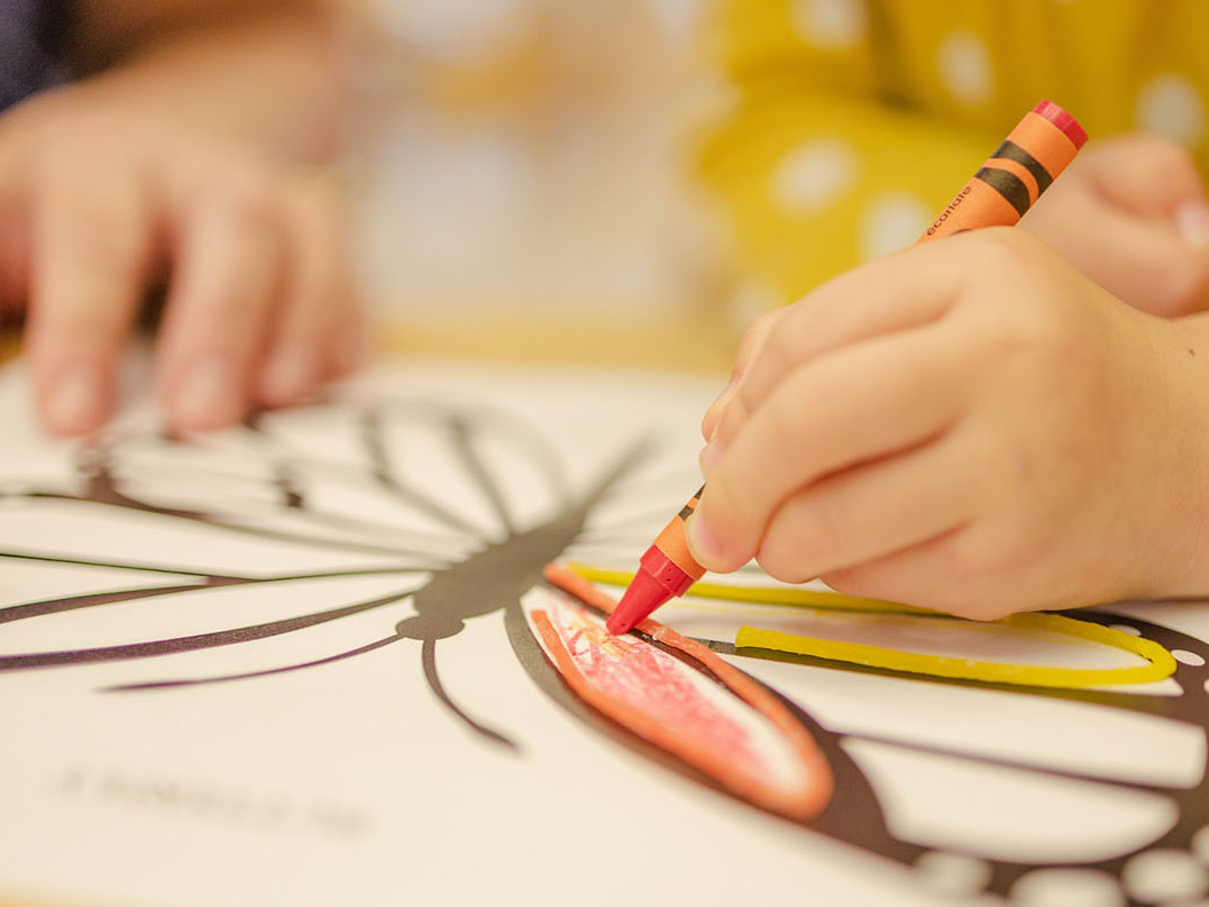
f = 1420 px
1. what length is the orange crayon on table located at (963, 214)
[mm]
Approximately 86 millimeters.
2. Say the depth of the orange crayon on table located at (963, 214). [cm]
Roughly 17.7 centimeters.
